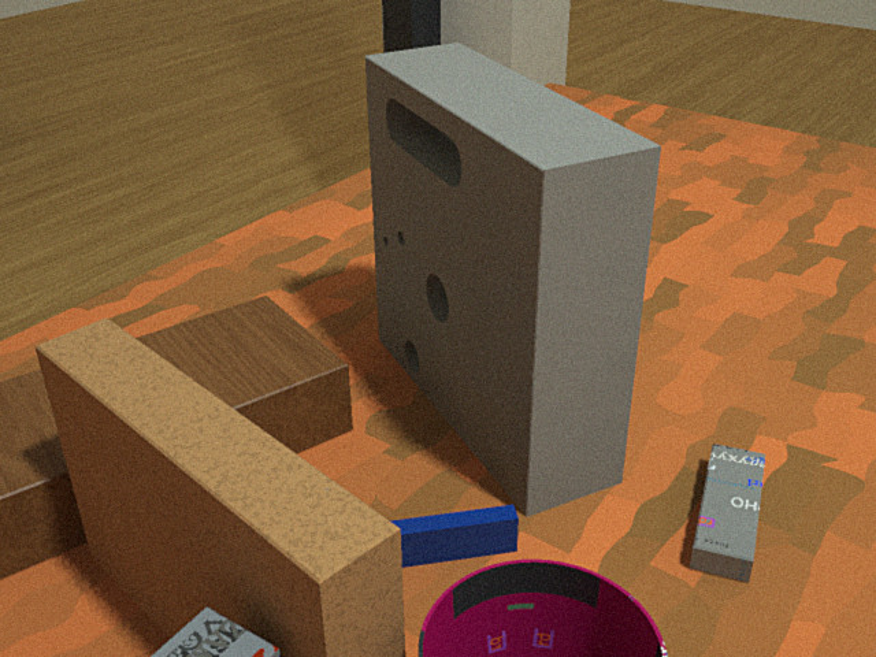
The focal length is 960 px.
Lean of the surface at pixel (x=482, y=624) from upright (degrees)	4 degrees
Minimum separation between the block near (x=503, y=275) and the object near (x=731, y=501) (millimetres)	36mm
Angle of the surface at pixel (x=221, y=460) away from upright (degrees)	90 degrees
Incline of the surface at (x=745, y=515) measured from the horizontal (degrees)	0 degrees
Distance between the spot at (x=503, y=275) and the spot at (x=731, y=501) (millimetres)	138mm
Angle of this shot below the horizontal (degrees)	31 degrees
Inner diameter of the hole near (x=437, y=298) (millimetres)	24mm
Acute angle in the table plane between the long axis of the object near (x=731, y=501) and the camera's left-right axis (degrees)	70 degrees
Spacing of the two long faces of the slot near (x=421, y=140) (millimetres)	21mm
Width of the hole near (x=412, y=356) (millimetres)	18mm
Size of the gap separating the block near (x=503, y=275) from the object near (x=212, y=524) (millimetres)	116mm
